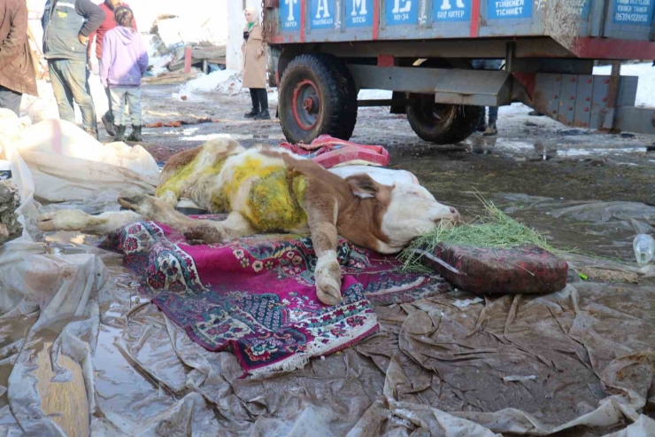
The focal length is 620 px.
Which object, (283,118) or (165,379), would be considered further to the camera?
(283,118)

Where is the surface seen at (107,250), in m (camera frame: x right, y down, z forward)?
(-1.42, 0.21, 4.02)

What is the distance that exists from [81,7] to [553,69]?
6.04m

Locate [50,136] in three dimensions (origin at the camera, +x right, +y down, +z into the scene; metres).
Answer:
(-2.41, -0.71, 5.38)

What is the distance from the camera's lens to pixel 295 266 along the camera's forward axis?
3721mm

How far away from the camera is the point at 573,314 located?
129 inches

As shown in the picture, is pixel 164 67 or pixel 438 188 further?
pixel 164 67

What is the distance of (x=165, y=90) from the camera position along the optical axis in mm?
21000

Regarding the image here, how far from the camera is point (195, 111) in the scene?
14.7 meters

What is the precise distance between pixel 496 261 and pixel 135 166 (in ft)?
12.7

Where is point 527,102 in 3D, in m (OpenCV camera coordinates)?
(2.02, -1.17, 6.26)

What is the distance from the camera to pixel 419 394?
2480 mm

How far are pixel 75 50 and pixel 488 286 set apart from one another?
21.9 ft

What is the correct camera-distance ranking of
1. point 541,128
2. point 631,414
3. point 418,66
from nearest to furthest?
point 631,414 → point 418,66 → point 541,128

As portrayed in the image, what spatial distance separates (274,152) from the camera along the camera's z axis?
4266mm

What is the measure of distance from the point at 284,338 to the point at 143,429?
0.87m

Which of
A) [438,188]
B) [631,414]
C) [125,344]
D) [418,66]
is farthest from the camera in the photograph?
[418,66]

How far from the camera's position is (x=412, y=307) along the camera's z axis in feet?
11.0

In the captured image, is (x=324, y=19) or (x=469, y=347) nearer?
(x=469, y=347)

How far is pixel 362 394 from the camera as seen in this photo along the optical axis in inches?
98.1

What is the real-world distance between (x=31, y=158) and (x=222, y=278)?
103 inches

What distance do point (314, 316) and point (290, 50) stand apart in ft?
21.0

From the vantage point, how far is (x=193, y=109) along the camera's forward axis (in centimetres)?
1520
